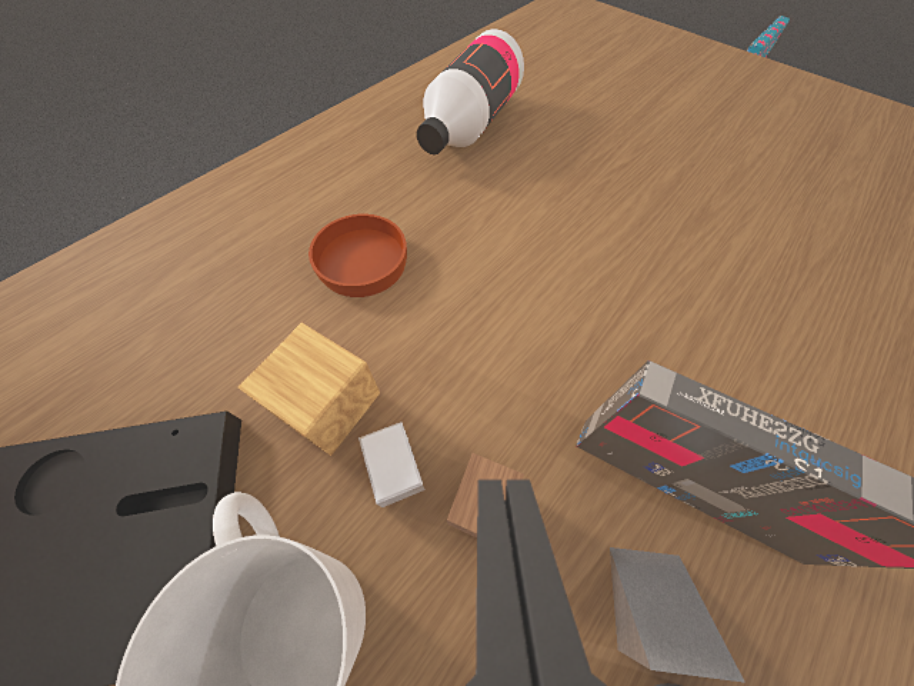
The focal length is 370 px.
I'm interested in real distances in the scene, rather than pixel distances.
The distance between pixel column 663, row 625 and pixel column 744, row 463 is 9.2 centimeters.
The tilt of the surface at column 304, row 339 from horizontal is 0 degrees.
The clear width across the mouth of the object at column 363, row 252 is 7.7 centimeters.
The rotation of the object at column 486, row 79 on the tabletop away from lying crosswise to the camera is 63 degrees.
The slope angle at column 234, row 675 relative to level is 83 degrees.
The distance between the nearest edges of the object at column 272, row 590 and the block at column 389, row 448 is 3.4 centimeters.
